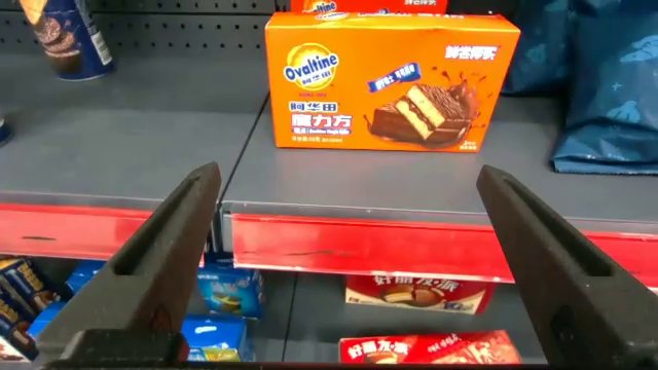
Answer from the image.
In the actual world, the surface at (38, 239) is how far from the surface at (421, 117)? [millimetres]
318mm

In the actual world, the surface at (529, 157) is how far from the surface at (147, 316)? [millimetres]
320mm

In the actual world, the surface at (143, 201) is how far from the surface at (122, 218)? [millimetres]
20mm

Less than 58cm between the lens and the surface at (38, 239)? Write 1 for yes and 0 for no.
1

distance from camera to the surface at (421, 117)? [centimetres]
28.6cm

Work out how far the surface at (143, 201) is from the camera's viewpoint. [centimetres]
24.7cm

